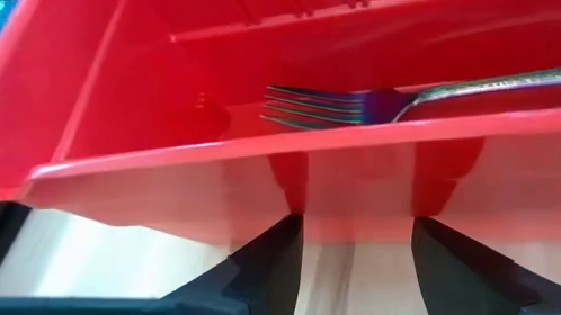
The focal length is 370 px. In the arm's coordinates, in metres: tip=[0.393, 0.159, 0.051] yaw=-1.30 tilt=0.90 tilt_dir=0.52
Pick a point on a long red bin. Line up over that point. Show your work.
Long red bin: at (115, 134)
Spot straight below the gripper: (357, 236)
Error right in the picture ~ -0.086 m
Error up in the picture ~ 0.042 m
Picture right, in the arm's axes = (cos(yaw), sin(yaw)) = (cos(-1.30), sin(-1.30)) = (0.267, -0.964)
Picture up, in the arm's axes = (-sin(yaw), cos(yaw)) = (0.964, 0.267)
Move = error right * picture right + error up * picture up = -0.086 * (0.267, -0.964) + 0.042 * (0.964, 0.267) = (0.018, 0.094) m
Target = tip + move = (0.393, 0.159) + (0.018, 0.094) = (0.411, 0.253) m
Length of the move = sqrt(0.018**2 + 0.094**2) = 0.096 m
Lined up before moving (within 0.02 m)? 0.096 >= 0.02, so no
